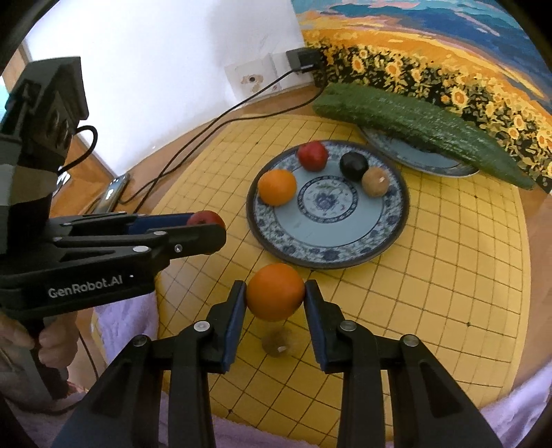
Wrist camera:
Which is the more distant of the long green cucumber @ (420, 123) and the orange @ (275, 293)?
long green cucumber
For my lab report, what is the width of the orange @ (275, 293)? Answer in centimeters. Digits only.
2.9
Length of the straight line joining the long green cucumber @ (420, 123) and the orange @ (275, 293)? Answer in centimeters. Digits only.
20.2
